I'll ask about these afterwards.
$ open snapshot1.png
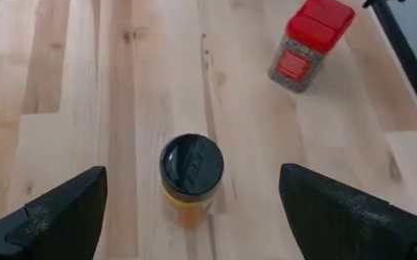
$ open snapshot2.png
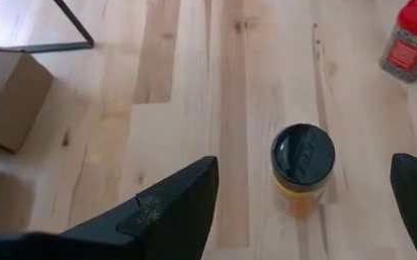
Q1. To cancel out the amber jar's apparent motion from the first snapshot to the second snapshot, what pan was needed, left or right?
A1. right

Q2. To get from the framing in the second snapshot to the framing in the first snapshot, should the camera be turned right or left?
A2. right

